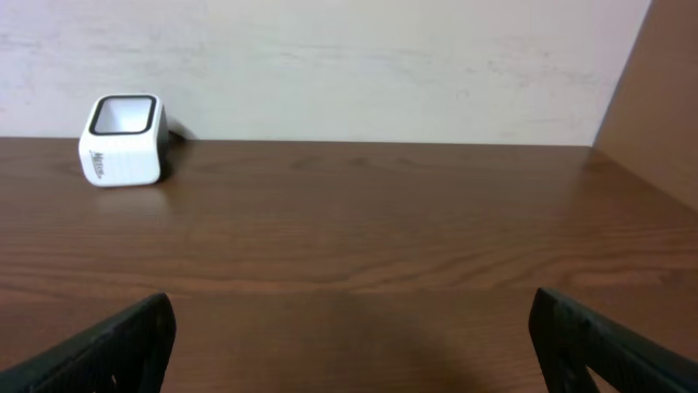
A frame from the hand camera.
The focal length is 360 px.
| point column 101, row 26 camera distance | 50 cm |
| camera proximity point column 181, row 67 vs point column 51, row 328 | Point column 51, row 328 |
| depth reading for point column 601, row 197 | 50 cm |
| point column 250, row 138 camera distance | 60 cm |
| closer to camera (point column 501, row 45 vs point column 671, row 294) | Point column 671, row 294 |
